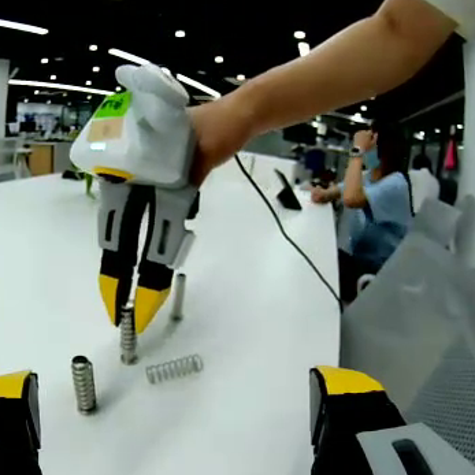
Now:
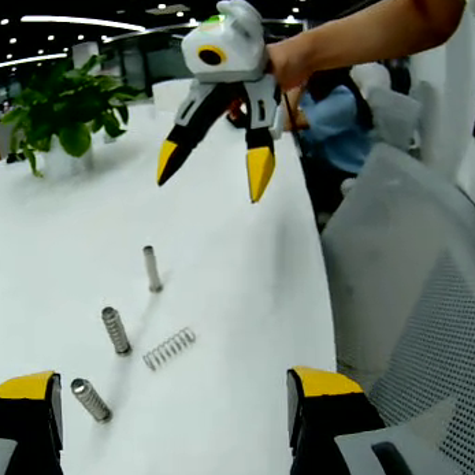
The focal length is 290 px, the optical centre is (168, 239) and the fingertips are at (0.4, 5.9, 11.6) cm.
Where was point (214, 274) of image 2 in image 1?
[234, 317]
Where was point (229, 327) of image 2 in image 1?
[237, 366]
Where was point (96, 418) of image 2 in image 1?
[83, 409]
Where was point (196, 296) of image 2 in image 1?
[211, 332]
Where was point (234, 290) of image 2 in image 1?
[250, 336]
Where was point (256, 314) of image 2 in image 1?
[266, 360]
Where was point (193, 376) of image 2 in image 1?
[194, 400]
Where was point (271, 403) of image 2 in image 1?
[270, 435]
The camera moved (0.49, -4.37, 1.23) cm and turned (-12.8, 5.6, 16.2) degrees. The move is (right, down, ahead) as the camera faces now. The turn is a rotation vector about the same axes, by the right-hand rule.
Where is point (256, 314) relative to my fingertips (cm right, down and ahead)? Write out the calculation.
Same point in image 1: (266, 360)
Lens distortion: too large to triangulate
Depth by eye ~ 28.5 cm
Right of the camera ~ 9.2 cm
Down from the camera ~ 7.8 cm
Offset = (right, down, depth) - fingertips = (9.2, 7.8, 28.5) - (0.4, 5.9, 11.6) = (8.8, 1.9, 16.9) cm
Between the fingers? no
